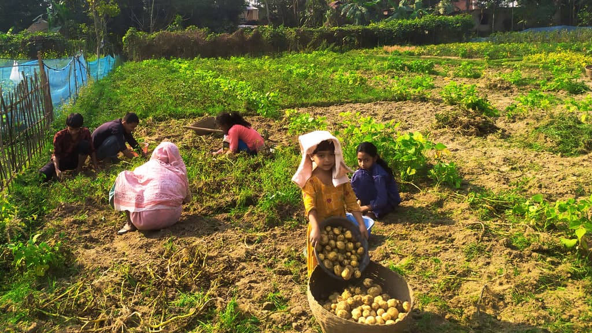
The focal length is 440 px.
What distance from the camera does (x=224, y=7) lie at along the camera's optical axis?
135 feet

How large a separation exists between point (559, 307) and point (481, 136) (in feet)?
14.8

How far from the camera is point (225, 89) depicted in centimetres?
1098

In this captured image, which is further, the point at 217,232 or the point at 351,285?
the point at 217,232

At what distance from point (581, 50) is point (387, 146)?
17.4m

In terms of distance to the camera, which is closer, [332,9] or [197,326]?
[197,326]

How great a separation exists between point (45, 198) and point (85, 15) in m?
39.2

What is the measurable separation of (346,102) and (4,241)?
7.65m

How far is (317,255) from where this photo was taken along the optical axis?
117 inches

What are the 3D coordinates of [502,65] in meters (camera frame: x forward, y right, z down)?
(15.23, 7.17, -3.50)

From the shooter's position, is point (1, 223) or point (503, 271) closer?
point (503, 271)

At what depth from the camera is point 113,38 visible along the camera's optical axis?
3794 cm

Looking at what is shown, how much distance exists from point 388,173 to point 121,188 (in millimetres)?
2706

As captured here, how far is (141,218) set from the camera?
4301 mm

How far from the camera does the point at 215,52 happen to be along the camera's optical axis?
27.6 metres

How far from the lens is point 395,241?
4.11 meters

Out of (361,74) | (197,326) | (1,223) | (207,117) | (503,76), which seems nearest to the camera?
(197,326)

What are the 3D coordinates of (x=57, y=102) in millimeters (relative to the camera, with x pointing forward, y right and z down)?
(9805, -5329, -1440)

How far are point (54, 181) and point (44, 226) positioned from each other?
1.41m

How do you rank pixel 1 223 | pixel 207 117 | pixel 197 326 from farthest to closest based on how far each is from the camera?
pixel 207 117 > pixel 1 223 > pixel 197 326

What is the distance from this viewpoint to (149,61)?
21.7 m

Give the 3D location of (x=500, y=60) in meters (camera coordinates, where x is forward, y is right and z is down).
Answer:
(17.19, 8.00, -4.13)

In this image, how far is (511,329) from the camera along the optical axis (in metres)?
2.89
